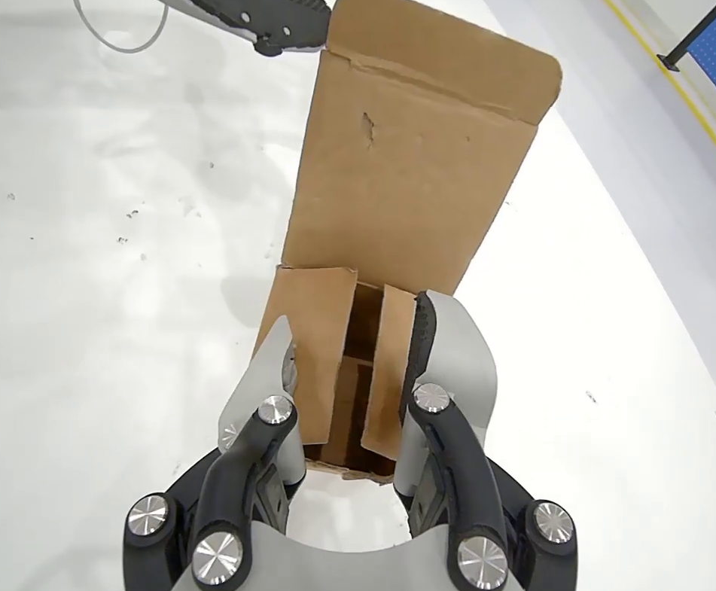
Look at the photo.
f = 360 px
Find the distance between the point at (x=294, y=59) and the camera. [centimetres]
Roughly 34.9 centimetres.

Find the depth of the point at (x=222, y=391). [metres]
Roughly 0.212 metres.

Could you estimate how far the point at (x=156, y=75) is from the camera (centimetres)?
Roughly 30.3 centimetres.

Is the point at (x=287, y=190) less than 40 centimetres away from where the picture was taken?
Yes.

